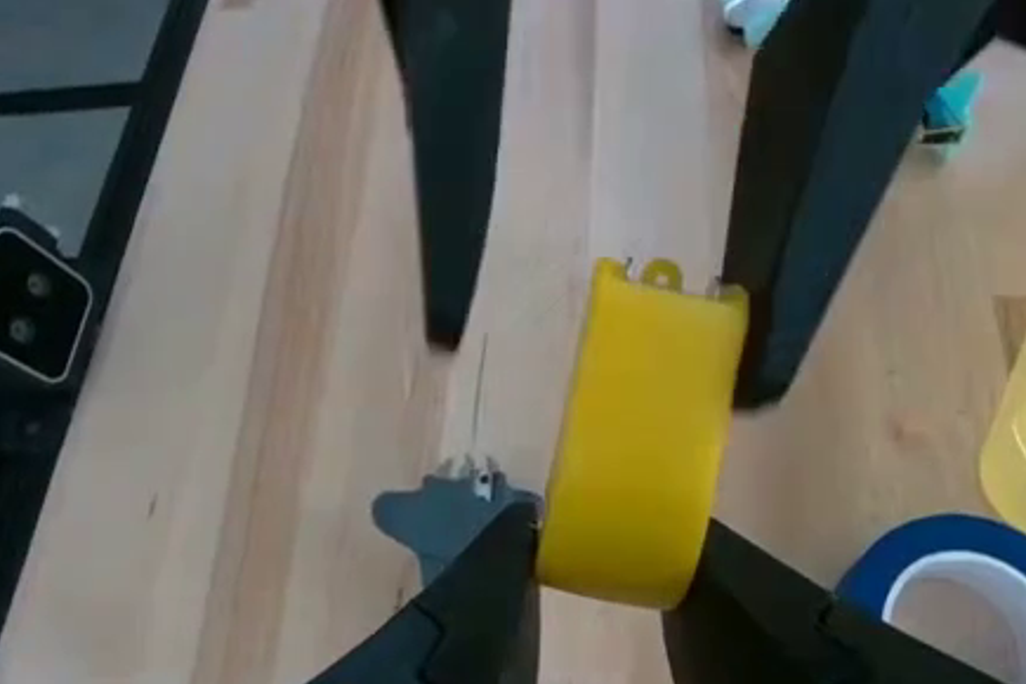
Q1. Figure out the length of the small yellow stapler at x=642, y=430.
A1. 0.035 metres.

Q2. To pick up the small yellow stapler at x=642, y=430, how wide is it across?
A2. 0.017 metres.

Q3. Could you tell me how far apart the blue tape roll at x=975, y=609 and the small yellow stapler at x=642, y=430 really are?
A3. 0.174 metres.

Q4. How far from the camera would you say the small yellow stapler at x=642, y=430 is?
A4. 0.082 metres.

